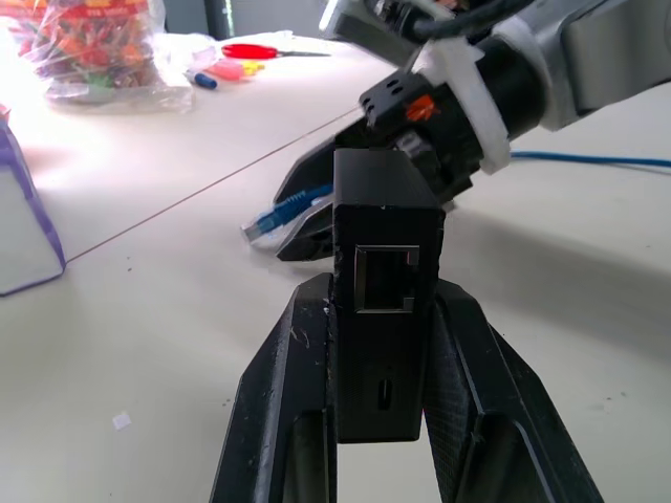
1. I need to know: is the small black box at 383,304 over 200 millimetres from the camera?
No
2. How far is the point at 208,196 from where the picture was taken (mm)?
240 millimetres
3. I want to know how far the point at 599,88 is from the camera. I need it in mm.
157 millimetres
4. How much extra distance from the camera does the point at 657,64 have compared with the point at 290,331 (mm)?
77 millimetres
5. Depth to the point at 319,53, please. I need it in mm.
596 millimetres
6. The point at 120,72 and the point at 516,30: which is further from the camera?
The point at 120,72
